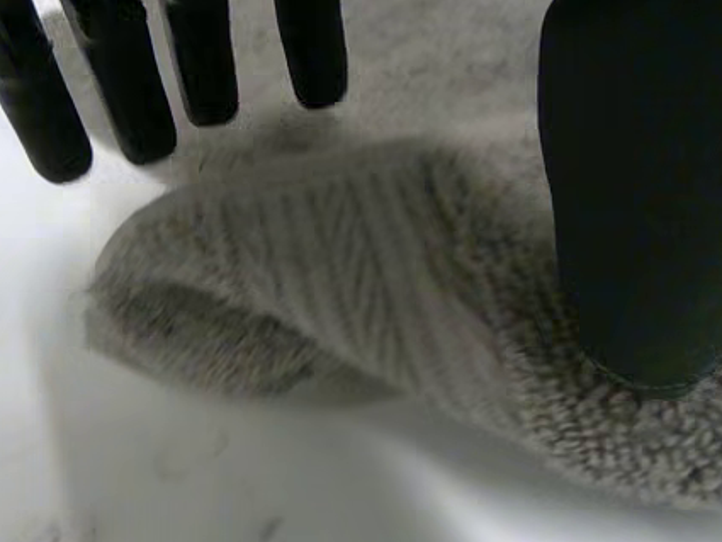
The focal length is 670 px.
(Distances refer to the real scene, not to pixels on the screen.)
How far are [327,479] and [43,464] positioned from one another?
6.9 cm

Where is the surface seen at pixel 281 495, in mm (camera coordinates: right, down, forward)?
(-17, 47, 137)

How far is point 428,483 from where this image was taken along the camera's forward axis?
13.6 cm

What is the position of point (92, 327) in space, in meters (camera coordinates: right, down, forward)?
(-0.074, 0.016, 0.180)

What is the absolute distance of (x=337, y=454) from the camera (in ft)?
0.467

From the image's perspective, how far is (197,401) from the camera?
154 millimetres

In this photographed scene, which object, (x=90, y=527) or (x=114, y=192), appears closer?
(x=90, y=527)

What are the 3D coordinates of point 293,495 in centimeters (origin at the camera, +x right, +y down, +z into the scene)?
(-1.4, 4.6, 13.7)

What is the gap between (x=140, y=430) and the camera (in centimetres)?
15.4

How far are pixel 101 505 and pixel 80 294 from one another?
0.072 m

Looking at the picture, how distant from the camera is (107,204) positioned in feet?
0.724

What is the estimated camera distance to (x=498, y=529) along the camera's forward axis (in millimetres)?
128

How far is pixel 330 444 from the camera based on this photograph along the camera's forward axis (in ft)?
0.473

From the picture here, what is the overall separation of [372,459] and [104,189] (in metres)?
0.145

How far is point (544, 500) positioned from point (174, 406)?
3.32 inches

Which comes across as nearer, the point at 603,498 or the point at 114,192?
the point at 603,498

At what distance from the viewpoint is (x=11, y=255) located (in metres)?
0.211

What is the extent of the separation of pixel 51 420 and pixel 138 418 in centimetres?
2.4

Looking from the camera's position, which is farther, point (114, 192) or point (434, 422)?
point (114, 192)

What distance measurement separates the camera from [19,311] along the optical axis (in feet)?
0.626
